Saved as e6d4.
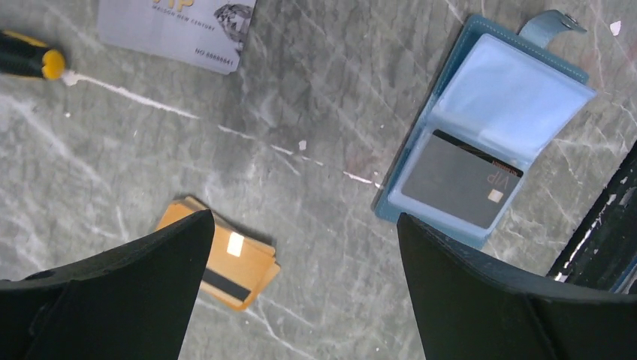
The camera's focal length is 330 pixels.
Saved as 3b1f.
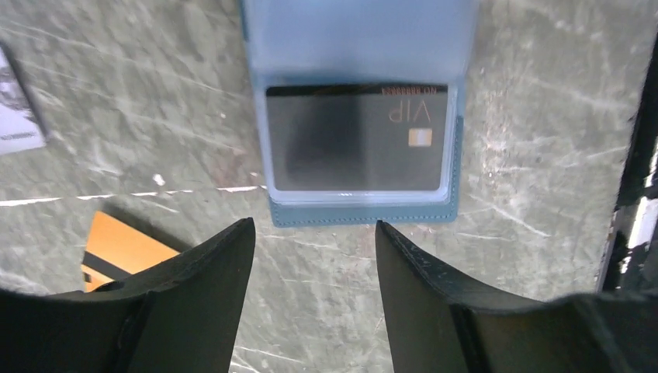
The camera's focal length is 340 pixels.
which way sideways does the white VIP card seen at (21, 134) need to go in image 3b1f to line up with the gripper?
Right.

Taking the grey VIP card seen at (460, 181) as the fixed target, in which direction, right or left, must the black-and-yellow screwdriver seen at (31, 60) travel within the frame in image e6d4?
Right.

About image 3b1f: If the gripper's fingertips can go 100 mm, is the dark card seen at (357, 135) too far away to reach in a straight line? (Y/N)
N.

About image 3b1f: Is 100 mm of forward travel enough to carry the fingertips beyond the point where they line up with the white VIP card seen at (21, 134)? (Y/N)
Y.

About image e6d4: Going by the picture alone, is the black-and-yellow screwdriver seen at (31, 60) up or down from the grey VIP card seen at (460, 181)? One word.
Up.

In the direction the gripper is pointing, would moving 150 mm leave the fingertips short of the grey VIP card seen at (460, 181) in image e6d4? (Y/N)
N.

